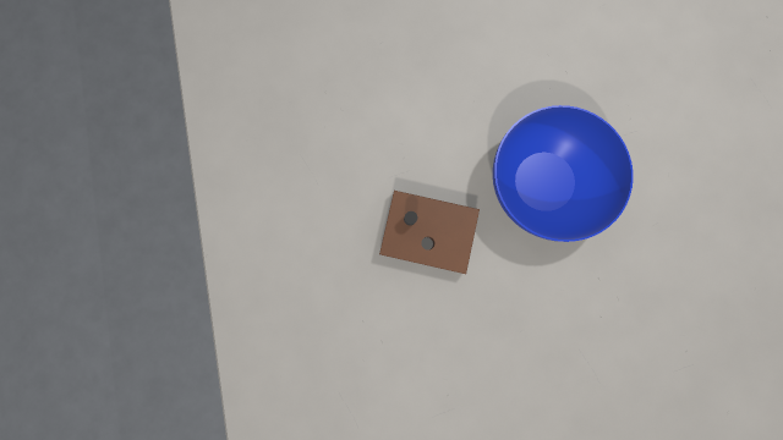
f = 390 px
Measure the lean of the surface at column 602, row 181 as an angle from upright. about 44°
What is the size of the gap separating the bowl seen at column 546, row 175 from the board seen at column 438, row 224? about 1.4 cm
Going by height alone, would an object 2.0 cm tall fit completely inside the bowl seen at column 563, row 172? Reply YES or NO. YES
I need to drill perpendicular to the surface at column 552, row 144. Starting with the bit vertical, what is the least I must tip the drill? about 32°
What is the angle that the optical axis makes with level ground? about 85°
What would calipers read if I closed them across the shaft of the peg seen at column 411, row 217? about 0.9 cm
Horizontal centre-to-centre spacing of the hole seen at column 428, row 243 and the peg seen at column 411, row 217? about 2.1 cm
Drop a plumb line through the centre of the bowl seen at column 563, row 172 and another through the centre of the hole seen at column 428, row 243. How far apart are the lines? about 9.8 cm
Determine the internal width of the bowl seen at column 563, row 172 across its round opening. about 8.8 cm
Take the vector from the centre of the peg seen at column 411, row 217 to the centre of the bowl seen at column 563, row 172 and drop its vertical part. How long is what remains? about 10.3 cm
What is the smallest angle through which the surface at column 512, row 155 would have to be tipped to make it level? about 38°
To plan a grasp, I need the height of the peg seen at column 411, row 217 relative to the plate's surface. about 1.3 cm
